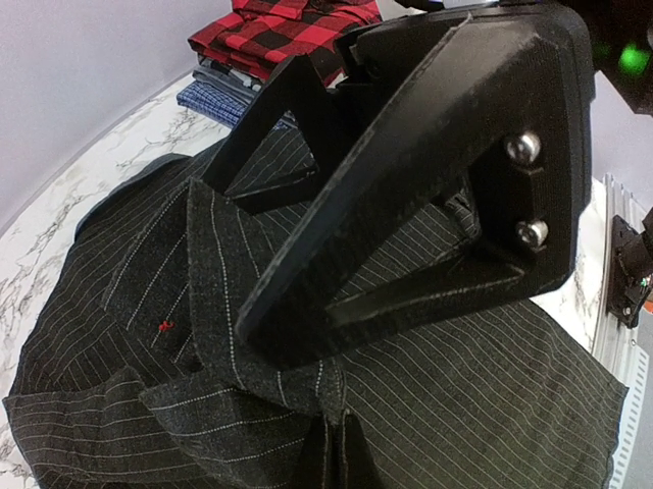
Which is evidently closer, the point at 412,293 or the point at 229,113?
the point at 412,293

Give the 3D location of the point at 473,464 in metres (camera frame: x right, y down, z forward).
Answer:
(0.132, 0.199, 0.261)

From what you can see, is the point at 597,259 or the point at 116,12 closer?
the point at 116,12

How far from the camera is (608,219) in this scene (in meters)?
0.45

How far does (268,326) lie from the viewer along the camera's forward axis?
6.6 cm

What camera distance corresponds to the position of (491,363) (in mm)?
309

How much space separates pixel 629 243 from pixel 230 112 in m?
0.62

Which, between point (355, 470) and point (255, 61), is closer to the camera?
point (355, 470)

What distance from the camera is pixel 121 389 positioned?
248mm

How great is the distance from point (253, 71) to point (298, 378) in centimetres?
37.5

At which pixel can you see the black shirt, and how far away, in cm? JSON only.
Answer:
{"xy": [480, 408], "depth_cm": 28.8}

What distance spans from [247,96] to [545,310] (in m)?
0.45

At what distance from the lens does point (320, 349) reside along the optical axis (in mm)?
74

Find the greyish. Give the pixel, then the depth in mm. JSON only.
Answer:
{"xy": [219, 73], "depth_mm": 405}

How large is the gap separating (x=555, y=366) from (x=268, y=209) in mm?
354

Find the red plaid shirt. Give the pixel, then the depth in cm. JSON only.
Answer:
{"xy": [286, 25], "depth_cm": 35.9}

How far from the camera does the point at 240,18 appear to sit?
14.68 inches

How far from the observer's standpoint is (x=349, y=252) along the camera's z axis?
6.2 centimetres

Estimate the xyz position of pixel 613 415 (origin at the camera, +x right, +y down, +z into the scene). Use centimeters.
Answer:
(33.8, 19.7, 28.5)

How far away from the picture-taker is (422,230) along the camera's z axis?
371mm
